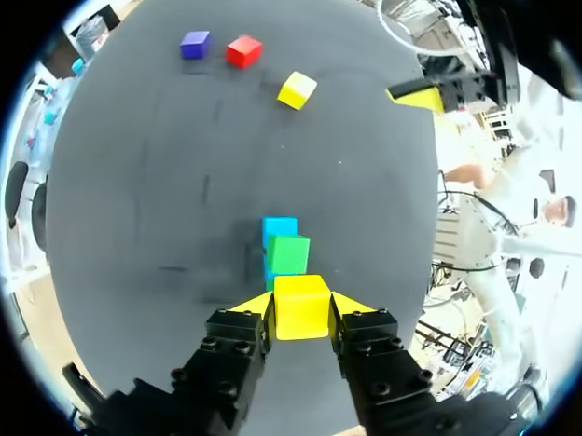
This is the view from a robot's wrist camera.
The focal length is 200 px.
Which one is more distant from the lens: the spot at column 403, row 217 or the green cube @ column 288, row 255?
Looks like the spot at column 403, row 217.
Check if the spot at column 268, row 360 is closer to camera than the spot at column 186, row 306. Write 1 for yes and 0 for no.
0
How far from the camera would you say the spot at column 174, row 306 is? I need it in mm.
I'd say 182 millimeters.
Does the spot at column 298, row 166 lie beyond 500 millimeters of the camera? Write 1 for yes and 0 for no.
0
